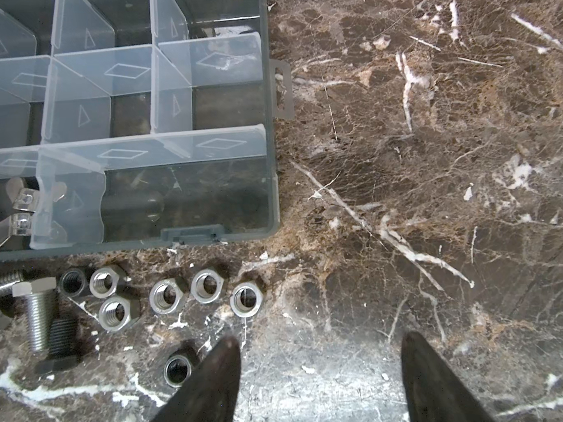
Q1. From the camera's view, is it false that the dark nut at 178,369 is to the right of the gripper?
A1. yes

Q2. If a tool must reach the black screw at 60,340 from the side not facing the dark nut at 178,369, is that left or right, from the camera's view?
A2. left

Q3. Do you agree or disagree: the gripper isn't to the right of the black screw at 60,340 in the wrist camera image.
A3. disagree

